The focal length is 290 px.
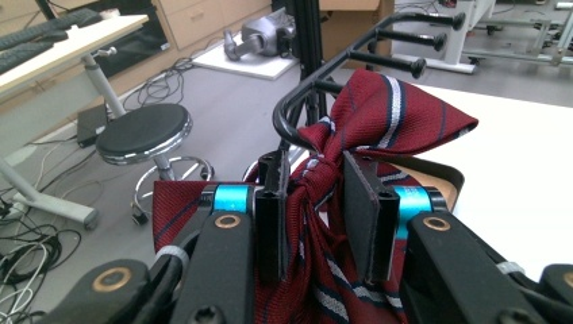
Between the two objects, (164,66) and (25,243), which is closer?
(25,243)

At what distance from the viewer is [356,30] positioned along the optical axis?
1.787 meters

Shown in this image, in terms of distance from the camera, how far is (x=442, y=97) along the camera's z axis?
1.646ft

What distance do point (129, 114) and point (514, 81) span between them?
1.896 m

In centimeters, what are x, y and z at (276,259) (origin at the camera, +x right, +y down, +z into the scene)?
(-0.3, 2.6, 7.8)

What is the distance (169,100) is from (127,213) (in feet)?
3.320

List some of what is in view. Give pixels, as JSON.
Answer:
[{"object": "dark red tie", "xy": [385, 118]}, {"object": "wire rack", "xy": [397, 64]}]

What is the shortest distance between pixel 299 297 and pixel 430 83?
6.135 feet

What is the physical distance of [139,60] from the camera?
227.3cm

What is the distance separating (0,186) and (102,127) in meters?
0.553

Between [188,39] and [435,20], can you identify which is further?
[188,39]

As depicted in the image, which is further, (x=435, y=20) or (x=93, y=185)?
(x=93, y=185)

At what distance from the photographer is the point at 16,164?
5.609ft

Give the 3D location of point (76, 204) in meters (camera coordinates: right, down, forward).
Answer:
(-0.929, 0.188, 1.286)

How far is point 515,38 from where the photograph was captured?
6.376 ft

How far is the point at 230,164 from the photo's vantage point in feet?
4.714

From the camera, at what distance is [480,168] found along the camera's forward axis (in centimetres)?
35.6

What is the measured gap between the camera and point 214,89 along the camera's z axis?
2057 millimetres
